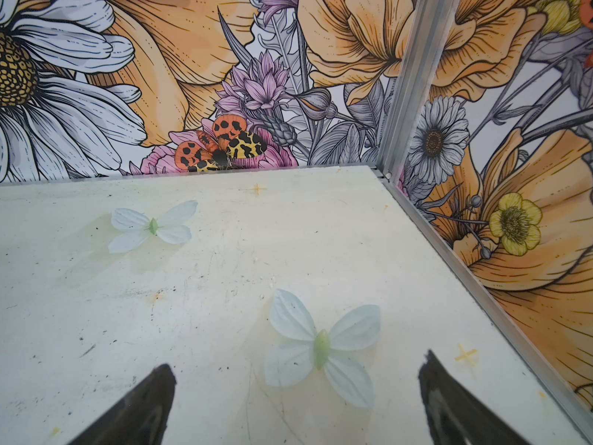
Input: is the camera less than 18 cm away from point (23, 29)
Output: no
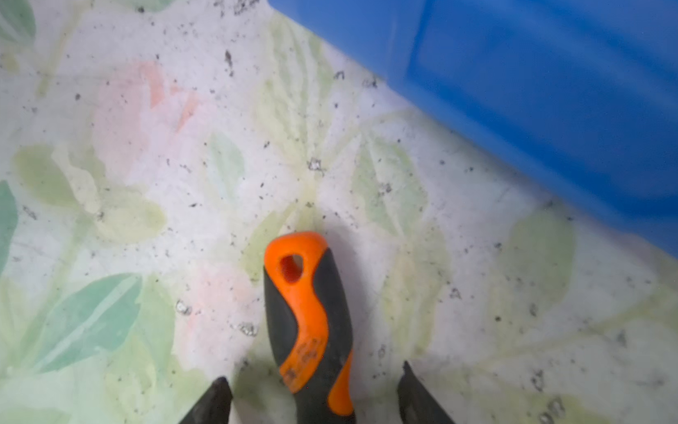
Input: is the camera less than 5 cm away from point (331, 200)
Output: no
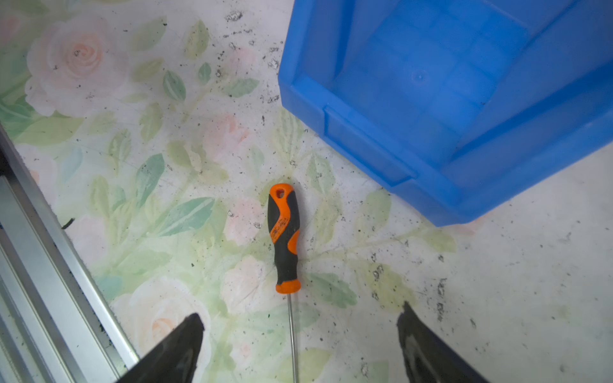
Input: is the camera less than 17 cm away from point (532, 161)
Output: yes
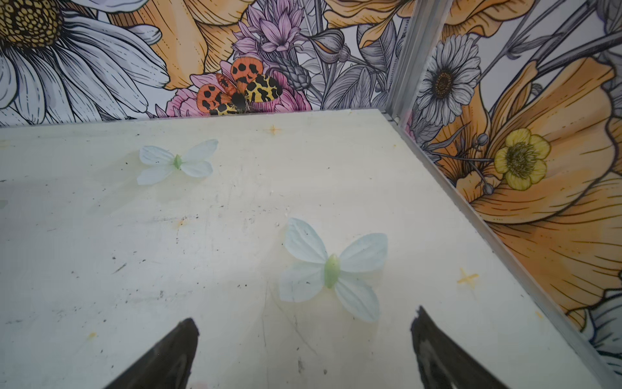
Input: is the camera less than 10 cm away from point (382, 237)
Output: no
